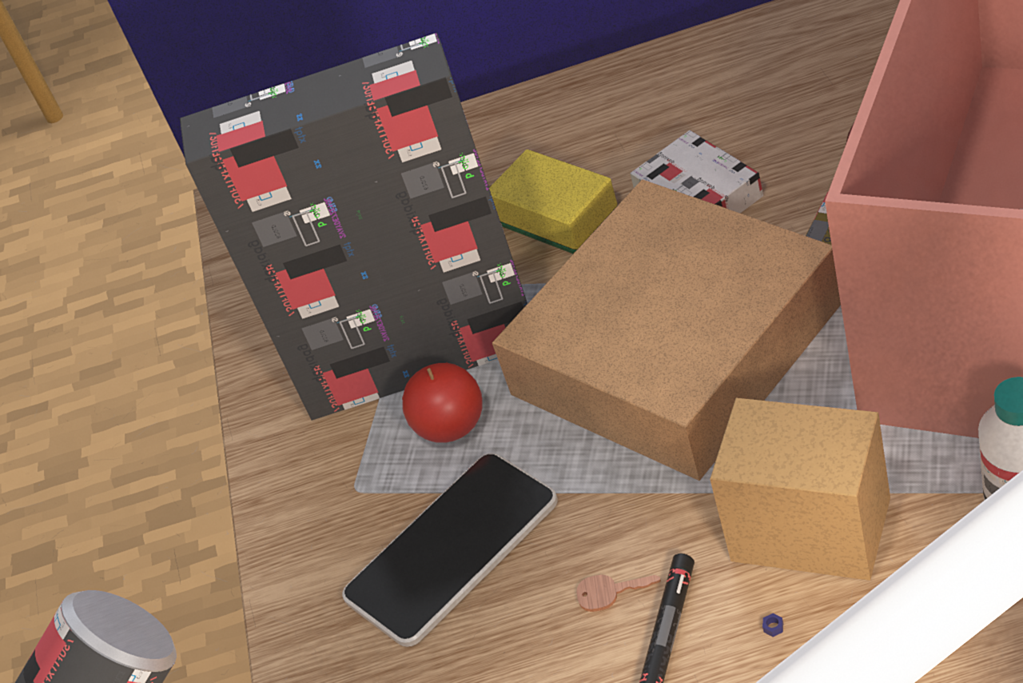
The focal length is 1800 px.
excess range of pixel 201,220 relative to the box located at 802,487 (feet): 1.6
the phone located at 449,549 z distance from camera (feet): 4.3
Euclidean the box located at 802,487–the phone located at 449,549 (feet): 0.9
distance from pixel 201,220 to the sponge located at 552,200 (feet): 1.2
est. distance pixel 787,530 to pixel 605,201 (feet): 1.3
pixel 965,197 / pixel 299,180 distance (feet): 1.7
